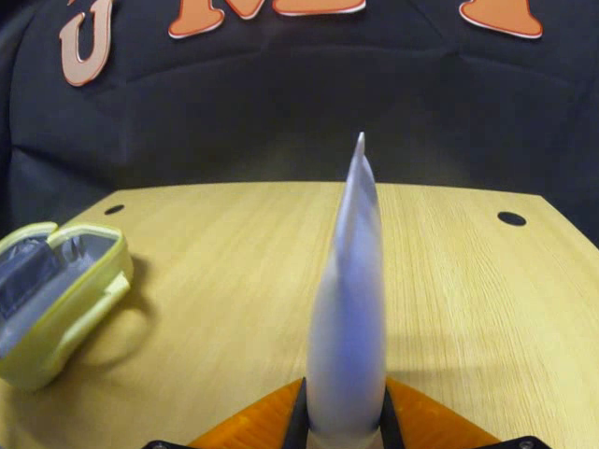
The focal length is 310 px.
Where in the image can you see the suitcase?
(40, 306)

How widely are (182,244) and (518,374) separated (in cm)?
48.1

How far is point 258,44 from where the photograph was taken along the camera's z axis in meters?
0.44

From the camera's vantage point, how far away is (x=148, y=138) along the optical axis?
61.1 centimetres

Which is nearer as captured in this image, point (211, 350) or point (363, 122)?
point (211, 350)

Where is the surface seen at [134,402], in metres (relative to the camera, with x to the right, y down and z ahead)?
(-0.163, 0.178, 0.200)

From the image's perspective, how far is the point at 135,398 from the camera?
0.674 feet

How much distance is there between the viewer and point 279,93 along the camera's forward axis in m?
0.50

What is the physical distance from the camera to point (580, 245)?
33.3 cm

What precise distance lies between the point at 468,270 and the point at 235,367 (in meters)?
0.29

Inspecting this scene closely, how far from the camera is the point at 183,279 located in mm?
370

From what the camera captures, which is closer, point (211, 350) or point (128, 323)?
point (211, 350)

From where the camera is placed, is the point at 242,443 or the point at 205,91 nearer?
the point at 242,443

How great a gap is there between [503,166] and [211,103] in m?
0.60

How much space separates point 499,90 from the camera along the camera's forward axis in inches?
15.68

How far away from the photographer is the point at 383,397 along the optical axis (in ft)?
0.34

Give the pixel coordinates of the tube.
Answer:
[347, 301]

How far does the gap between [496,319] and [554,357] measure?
83 mm

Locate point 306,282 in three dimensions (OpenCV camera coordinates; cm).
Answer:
(0.8, 7.7, 34.6)
